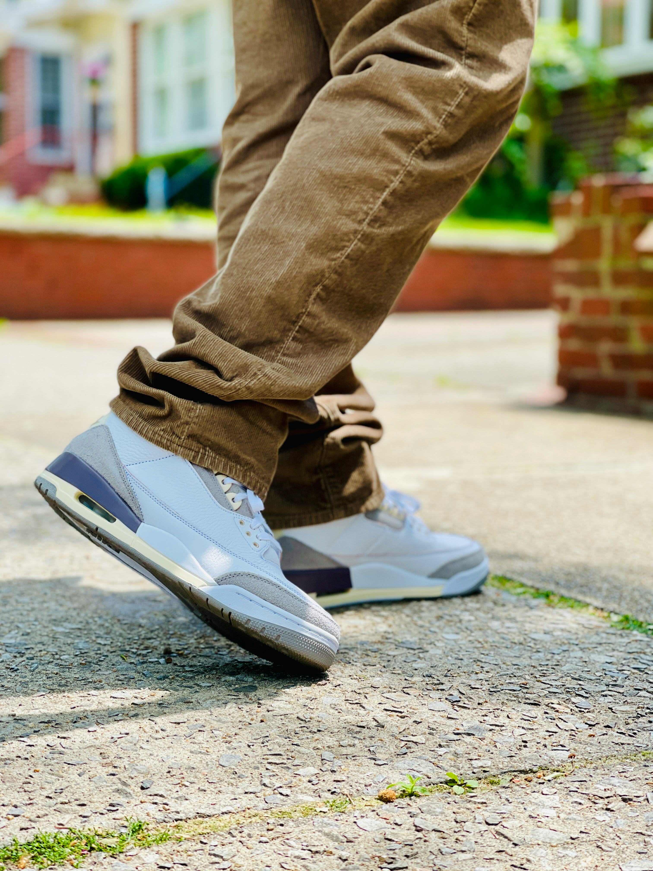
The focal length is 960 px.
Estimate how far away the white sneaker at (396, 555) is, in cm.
145.7
